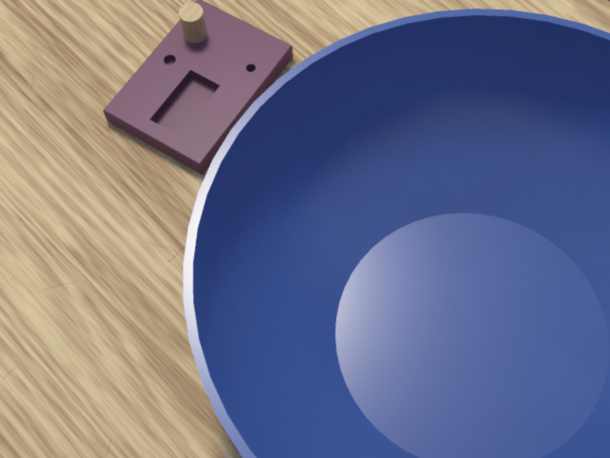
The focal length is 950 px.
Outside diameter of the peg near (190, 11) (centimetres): 1.3
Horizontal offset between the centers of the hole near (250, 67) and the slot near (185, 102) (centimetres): 4.0
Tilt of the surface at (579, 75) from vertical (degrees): 21
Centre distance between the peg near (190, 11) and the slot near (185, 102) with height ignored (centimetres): 4.4
